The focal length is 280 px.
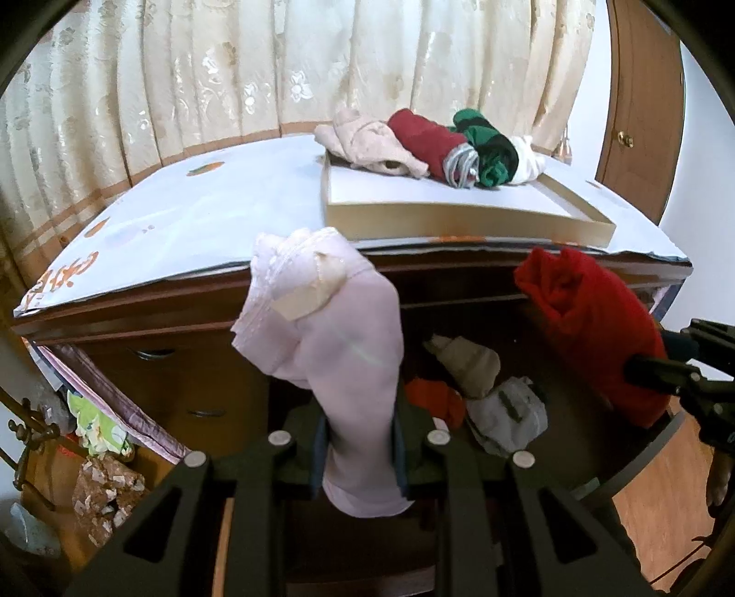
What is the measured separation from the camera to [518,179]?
0.993 feet

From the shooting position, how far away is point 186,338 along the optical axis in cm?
22.6

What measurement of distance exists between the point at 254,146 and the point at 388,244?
538mm

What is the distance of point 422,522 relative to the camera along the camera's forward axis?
18.3cm

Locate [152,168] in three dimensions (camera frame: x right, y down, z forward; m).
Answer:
(-0.560, -0.393, 0.529)

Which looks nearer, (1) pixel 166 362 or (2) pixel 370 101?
(1) pixel 166 362

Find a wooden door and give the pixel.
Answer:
[643, 106]

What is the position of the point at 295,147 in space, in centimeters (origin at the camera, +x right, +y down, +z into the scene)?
(-12.8, -32.9, 47.4)

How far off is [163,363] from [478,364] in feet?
1.24

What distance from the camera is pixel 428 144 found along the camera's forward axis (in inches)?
10.77

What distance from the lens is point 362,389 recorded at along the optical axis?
92 mm

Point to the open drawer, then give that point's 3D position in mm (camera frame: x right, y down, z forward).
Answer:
(574, 455), at (232, 152, 207)

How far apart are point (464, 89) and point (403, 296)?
0.68 meters

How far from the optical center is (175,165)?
51.1 centimetres

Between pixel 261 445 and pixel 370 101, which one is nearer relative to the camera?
pixel 261 445

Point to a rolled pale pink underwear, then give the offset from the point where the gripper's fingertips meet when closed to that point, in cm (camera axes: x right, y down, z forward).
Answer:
(340, 331), offset (-0.6, -2.9, -3.8)

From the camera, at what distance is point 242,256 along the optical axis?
185 mm

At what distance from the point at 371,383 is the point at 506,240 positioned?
0.17m

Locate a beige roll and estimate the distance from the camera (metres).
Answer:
[469,363], 0.263 metres

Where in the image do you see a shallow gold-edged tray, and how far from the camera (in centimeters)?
(460, 221), 19.1 centimeters

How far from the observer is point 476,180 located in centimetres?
28.3

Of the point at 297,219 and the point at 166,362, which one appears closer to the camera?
the point at 297,219
